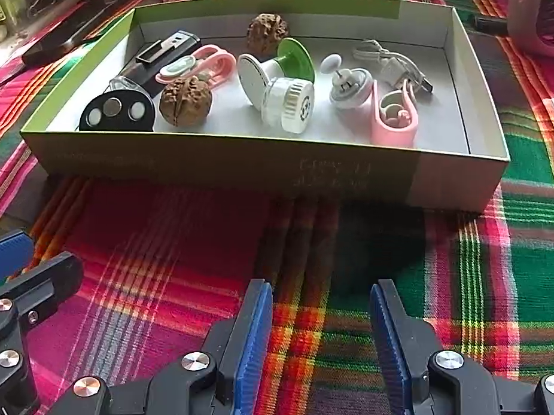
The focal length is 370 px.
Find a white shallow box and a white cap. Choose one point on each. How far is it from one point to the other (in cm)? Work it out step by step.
White shallow box: pixel (454, 165), depth ≈ 13.2 cm
White cap: pixel (288, 98), depth ≈ 16.7 cm
Gap in the image plane ≈ 7.4 cm
Depth gap = 16.7 - 13.2 = 3.5 cm
Distance = √(gap in the image plane² + depth gap²) = √(7.4² + 3.5²) = 8.2 cm
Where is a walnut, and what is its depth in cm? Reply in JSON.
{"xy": [185, 98], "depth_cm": 17.6}
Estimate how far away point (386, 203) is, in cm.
15.4
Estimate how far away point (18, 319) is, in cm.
8.6
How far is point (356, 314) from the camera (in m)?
0.129
